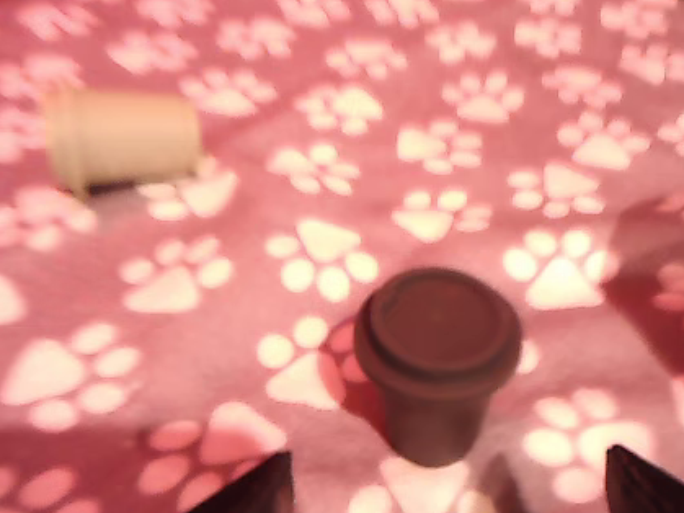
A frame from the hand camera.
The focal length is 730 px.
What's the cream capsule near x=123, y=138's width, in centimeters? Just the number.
2.9
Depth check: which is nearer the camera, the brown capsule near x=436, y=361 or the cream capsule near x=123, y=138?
brown capsule
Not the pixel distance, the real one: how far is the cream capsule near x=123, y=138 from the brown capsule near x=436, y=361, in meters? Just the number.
0.138
